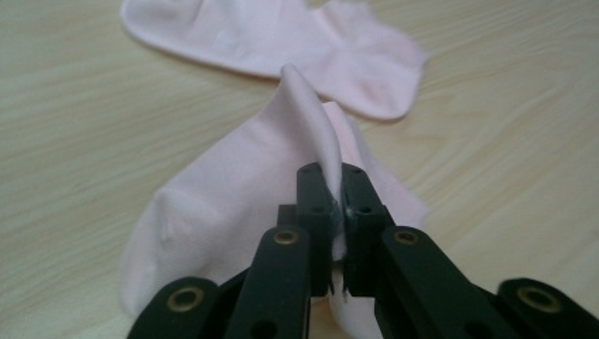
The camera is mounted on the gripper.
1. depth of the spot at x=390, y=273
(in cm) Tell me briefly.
It's about 6.7 centimetres away.
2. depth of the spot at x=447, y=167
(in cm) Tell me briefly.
It's about 17.3 centimetres away.
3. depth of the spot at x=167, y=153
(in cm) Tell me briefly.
It's about 15.2 centimetres away.
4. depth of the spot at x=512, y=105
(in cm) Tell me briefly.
It's about 20.5 centimetres away.
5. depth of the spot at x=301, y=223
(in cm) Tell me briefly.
It's about 7.7 centimetres away.
